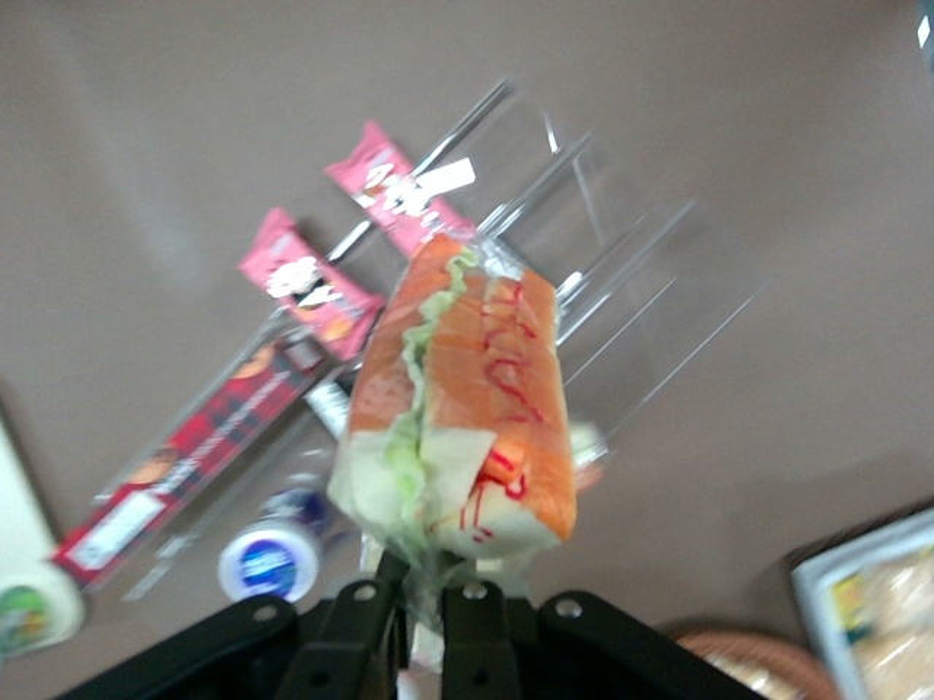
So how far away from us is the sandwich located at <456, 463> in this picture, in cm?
about 12.1cm
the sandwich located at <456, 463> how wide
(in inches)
about 2.2in
